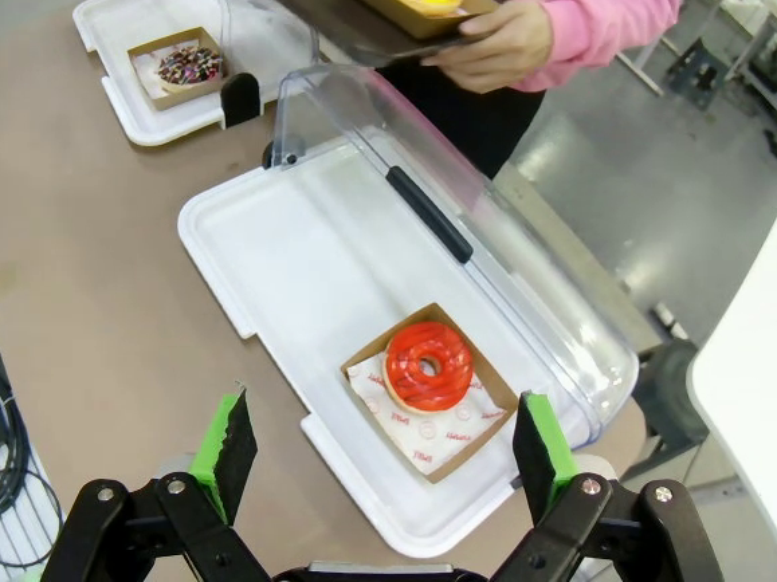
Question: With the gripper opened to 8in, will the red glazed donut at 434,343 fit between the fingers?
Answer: yep

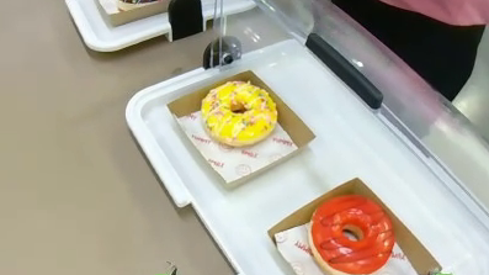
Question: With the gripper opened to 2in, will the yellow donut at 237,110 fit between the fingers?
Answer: nope

